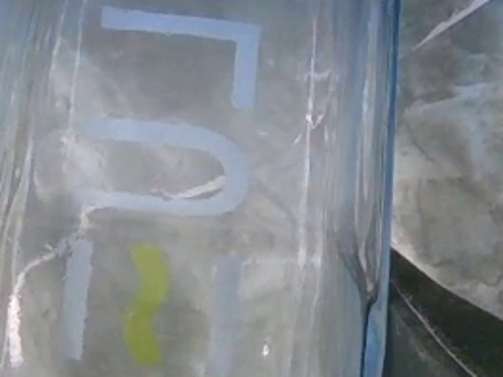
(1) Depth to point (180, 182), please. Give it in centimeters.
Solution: about 10.3 centimeters
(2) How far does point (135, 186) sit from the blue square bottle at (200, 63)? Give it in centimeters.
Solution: about 1.8 centimeters
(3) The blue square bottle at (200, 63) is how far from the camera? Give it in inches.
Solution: about 4.2 inches
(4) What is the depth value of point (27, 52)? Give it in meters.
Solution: about 0.107 meters
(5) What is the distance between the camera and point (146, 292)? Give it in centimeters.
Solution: about 10.1 centimeters
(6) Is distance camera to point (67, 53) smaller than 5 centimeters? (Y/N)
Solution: N
